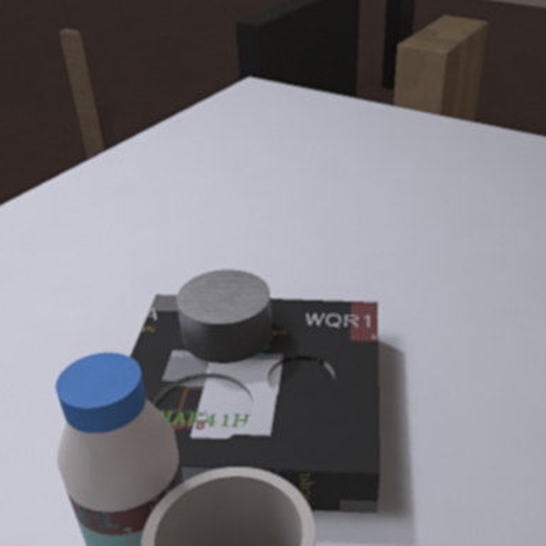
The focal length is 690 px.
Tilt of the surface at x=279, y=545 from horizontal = 90 degrees
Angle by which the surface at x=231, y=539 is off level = 90 degrees
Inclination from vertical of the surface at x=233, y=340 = 0 degrees
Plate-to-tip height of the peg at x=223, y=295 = 29 mm
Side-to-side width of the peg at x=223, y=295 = 53 mm
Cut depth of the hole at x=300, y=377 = 4 mm
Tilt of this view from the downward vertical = 56 degrees
